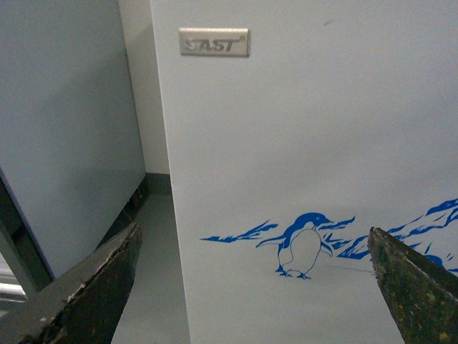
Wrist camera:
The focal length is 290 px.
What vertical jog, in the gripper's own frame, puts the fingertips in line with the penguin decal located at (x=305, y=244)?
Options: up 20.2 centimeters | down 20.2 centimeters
down 20.2 centimeters
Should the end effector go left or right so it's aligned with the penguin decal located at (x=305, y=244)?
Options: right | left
right
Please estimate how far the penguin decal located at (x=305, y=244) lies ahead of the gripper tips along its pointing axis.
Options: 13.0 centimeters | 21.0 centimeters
21.0 centimeters
